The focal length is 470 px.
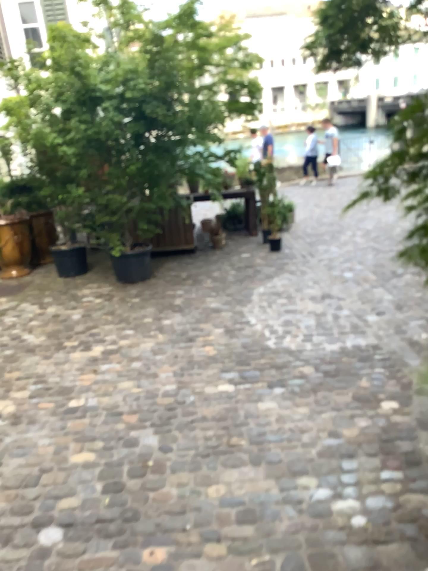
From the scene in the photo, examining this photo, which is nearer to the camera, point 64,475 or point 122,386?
point 64,475

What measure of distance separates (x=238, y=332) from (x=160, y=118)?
2.48m

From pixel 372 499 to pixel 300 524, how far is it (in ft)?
1.15

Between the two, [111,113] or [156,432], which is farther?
[111,113]

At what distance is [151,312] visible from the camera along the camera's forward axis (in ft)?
14.6

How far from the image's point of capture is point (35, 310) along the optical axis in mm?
4707

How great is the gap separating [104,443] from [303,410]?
111 centimetres

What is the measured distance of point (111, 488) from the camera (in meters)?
2.18

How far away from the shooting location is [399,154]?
110cm

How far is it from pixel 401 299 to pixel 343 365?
143cm

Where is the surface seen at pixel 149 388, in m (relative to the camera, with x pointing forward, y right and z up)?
(3.05, -0.41, -0.70)

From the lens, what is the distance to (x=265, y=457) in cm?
232

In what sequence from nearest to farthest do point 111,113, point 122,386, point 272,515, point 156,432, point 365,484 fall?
point 272,515 → point 365,484 → point 156,432 → point 122,386 → point 111,113

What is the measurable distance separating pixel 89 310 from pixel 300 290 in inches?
82.9

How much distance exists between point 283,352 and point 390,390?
829 mm

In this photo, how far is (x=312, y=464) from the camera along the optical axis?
2.25 m

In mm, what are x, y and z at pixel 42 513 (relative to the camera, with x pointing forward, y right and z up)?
(2055, -744, -1019)

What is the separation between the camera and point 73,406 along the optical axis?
2887mm

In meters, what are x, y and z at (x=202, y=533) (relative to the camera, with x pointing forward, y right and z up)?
(1.89, -0.04, -1.02)

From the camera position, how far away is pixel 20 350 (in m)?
3.81

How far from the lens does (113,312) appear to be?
4.52 m

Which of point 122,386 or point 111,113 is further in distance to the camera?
point 111,113

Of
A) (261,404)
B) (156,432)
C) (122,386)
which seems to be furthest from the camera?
(122,386)
